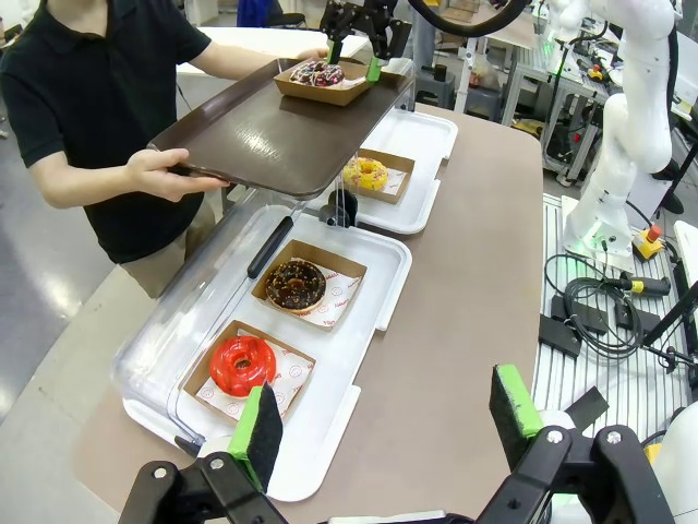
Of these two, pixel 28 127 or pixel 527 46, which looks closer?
pixel 28 127

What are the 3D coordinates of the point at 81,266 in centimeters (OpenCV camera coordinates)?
(-139.3, -0.2, 174.3)

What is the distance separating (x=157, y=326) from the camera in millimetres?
557

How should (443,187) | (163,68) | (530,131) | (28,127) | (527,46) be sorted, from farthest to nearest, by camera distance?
(530,131), (527,46), (443,187), (163,68), (28,127)

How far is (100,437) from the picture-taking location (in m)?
0.456

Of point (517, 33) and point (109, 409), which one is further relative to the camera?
point (517, 33)

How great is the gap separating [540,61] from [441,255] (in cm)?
225.5

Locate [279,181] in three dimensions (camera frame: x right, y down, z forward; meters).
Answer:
(-0.085, -0.107, 0.481)

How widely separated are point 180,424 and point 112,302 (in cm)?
141.4

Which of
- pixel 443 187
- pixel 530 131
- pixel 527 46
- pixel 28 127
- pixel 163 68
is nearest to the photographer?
pixel 28 127

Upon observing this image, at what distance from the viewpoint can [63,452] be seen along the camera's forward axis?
112.6 cm

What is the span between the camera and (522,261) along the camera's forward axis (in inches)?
27.66

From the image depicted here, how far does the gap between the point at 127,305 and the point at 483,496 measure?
1.635 m

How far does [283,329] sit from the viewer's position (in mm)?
579

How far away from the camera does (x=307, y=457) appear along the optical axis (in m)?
0.458

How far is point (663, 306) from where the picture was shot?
81.3cm

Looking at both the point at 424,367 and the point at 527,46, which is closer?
the point at 424,367

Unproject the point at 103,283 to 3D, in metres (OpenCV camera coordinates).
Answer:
(-1.192, 0.077, 1.674)

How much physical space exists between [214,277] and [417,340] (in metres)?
0.343

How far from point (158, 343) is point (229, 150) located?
11.99 inches

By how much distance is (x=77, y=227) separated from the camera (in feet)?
6.328

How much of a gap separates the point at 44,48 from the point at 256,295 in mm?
524

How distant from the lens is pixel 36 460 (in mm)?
1078
